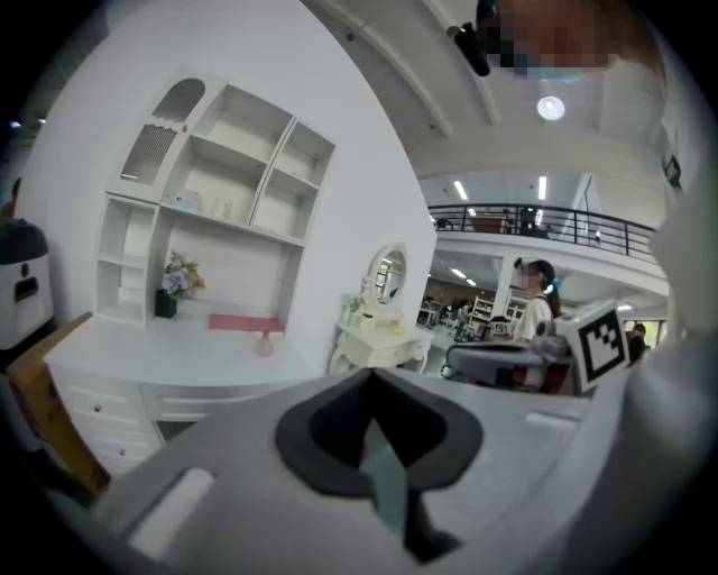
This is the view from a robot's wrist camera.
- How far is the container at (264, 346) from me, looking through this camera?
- The distance between the camera and the container at (264, 346) comes out to 30.2 inches.
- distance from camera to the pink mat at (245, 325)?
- Measured from the camera, the pink mat at (245, 325) is 34.8 inches away.
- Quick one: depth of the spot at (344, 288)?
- The z-distance from the camera to the spot at (344, 288) is 56.1 inches.
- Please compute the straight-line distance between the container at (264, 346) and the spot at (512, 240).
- Going straight from the container at (264, 346) to the spot at (512, 240) covers 167.1 inches.
